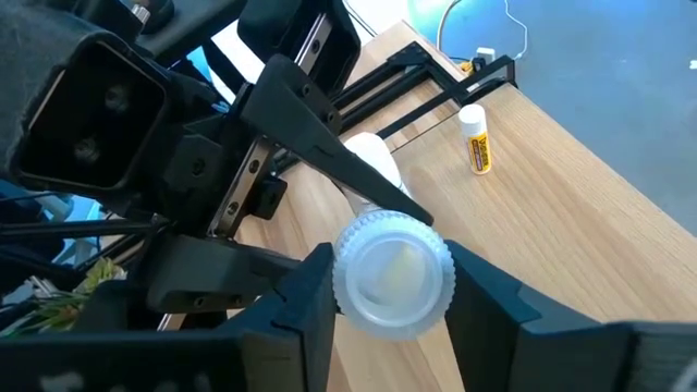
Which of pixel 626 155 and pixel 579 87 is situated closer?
pixel 626 155

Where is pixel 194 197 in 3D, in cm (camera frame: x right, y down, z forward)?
(-6.2, 0.0, 13.5)

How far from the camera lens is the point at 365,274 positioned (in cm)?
9.3

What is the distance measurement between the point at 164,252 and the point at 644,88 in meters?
1.683

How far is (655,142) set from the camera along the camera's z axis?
1194 mm

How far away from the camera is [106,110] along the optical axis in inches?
4.35

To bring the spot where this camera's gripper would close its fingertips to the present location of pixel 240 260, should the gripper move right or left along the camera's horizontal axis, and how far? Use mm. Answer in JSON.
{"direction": "left", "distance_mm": 58}

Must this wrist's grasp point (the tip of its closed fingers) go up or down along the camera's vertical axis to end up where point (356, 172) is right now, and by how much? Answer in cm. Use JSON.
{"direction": "up", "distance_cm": 2.8}

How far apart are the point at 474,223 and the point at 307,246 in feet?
0.956

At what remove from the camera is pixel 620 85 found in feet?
4.380

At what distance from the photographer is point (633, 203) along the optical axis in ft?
0.827

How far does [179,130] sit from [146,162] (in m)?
0.016

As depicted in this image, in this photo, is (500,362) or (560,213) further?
(560,213)

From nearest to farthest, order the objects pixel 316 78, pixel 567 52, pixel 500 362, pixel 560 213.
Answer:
1. pixel 500 362
2. pixel 316 78
3. pixel 560 213
4. pixel 567 52

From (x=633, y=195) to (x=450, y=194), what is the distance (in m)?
0.132

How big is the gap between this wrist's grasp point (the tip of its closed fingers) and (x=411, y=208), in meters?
0.044

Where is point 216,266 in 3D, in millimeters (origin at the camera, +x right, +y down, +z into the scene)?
(-54, 27, 136)

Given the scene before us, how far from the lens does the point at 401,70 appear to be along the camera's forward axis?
61.0 cm

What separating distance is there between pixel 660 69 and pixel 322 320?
1.759 metres

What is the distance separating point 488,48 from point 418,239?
1.808 metres

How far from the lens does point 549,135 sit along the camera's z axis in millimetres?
301

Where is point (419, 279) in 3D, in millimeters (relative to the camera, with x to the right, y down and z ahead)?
(17, 22, 93)

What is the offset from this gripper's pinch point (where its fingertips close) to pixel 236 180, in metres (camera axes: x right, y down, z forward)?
(-0.059, -0.025, 0.032)

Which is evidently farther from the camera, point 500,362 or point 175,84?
point 175,84

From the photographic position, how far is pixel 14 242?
1.776 ft

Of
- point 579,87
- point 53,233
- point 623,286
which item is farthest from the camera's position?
point 579,87

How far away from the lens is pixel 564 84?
1423 millimetres
